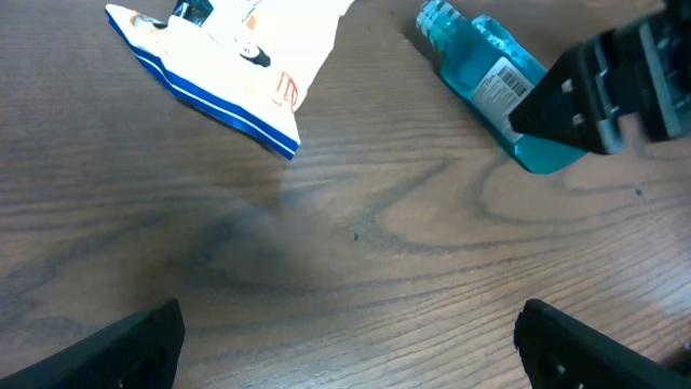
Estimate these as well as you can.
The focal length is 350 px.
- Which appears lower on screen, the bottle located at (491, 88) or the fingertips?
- In the photo, the fingertips appear lower than the bottle located at (491, 88).
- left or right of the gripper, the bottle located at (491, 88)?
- Compared with the jaws, the bottle located at (491, 88) is off to the right.
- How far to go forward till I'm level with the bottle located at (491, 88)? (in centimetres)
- Looking down the gripper's axis, the fingertips are behind the bottle located at (491, 88) by 22 centimetres.
